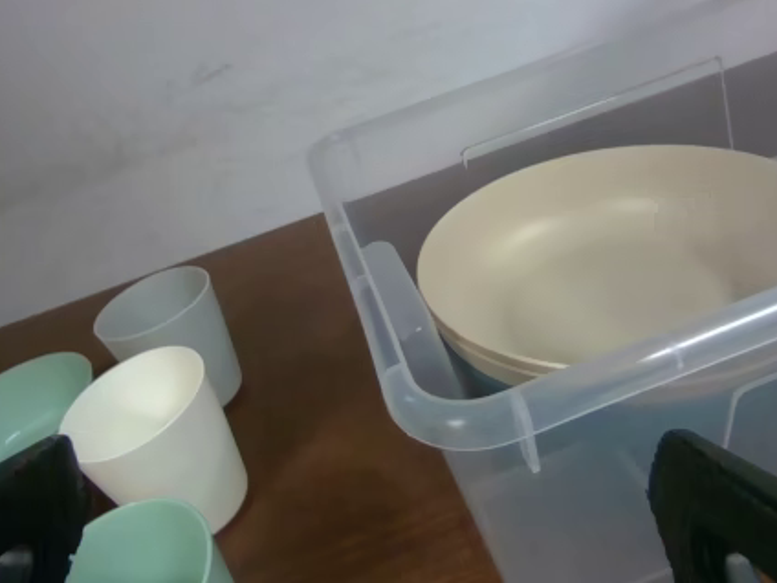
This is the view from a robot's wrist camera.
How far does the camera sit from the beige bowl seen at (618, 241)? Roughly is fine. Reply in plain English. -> About 37 cm.
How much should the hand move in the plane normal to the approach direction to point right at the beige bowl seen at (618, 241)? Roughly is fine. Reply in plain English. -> Shift 15 cm right and 8 cm down.
